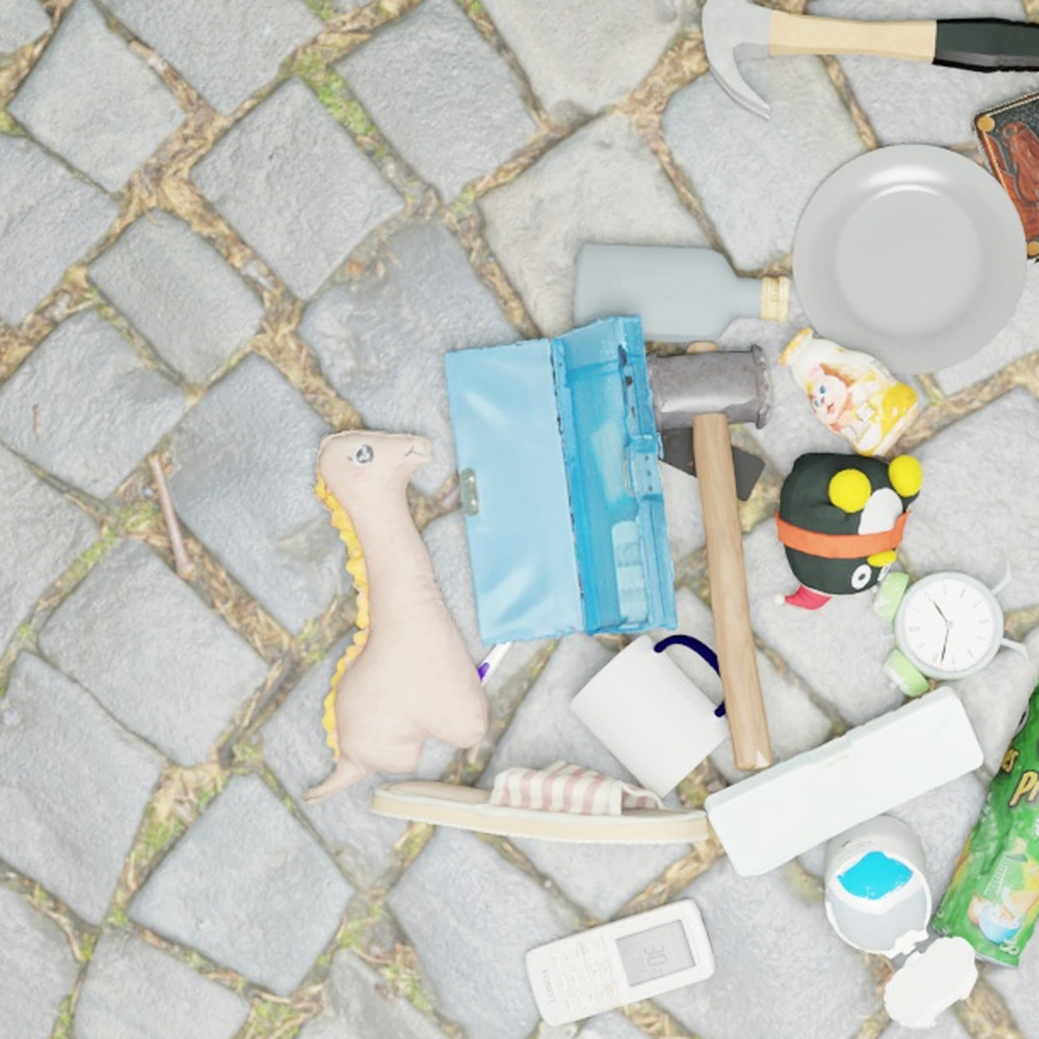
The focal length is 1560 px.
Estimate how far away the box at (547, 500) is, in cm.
117.0
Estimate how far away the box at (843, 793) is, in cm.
114.7
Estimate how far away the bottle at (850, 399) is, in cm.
117.7
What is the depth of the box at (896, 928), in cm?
110.3
